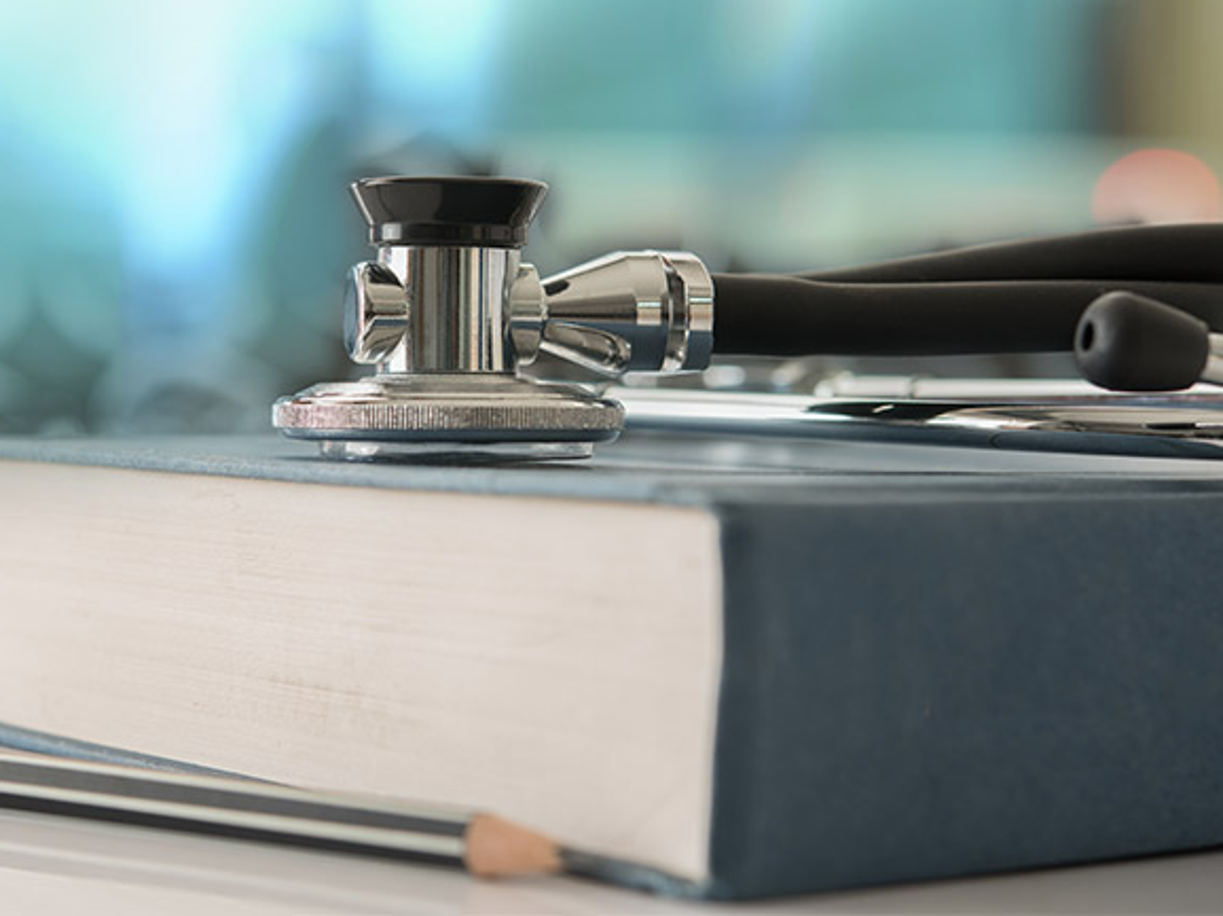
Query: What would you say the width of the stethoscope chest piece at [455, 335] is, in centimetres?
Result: approx. 4 cm
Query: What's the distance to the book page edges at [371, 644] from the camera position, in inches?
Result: approx. 15 in
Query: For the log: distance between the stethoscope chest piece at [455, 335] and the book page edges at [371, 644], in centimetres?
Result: approx. 5 cm
